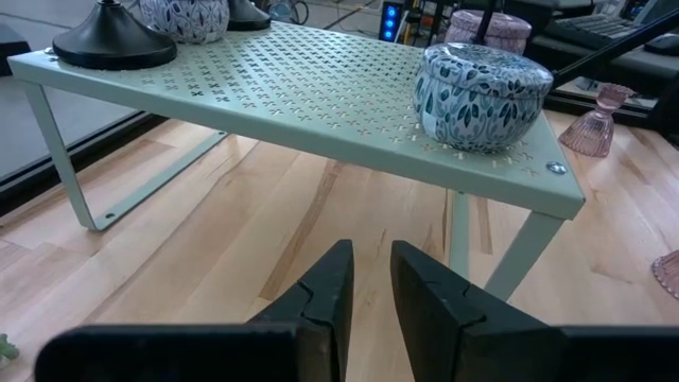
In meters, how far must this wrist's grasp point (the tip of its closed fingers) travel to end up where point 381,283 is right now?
0.14

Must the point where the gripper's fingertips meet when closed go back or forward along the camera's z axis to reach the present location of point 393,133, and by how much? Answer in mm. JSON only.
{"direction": "forward", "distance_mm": 50}

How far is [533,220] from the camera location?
14.6 centimetres

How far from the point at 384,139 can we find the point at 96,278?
21.5cm

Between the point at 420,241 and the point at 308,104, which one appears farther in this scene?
the point at 420,241

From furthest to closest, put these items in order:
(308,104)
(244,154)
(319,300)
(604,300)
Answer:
(244,154) > (604,300) > (308,104) > (319,300)

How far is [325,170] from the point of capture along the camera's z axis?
0.35 m

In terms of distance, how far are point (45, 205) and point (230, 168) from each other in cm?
15.0

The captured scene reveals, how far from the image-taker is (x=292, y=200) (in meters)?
0.30

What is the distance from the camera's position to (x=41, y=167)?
0.30 m

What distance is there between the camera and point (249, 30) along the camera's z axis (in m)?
0.30

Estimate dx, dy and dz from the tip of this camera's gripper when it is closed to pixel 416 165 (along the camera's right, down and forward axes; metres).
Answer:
(0.021, -0.032, 0.036)

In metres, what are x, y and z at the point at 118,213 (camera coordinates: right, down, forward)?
(-0.180, 0.015, 0.274)

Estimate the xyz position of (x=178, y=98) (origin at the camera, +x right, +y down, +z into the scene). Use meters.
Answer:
(-0.082, -0.048, 0.171)

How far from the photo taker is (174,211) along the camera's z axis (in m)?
0.28

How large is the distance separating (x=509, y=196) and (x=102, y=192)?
0.32 meters

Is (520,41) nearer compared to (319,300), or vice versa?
(319,300)

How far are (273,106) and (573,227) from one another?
0.969 feet

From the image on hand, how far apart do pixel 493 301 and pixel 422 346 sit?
2.0 cm

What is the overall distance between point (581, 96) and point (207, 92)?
59.8 centimetres

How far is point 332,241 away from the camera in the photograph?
273 mm

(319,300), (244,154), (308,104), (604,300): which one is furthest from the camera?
(244,154)

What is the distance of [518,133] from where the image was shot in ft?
0.47

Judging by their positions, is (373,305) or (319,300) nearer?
(319,300)

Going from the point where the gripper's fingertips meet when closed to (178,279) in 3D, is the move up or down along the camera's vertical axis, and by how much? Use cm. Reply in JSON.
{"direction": "down", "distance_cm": 3.9}

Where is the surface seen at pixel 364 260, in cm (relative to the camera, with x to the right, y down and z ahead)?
(1.7, 5.0, 26.0)

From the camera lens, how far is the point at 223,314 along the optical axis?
215mm
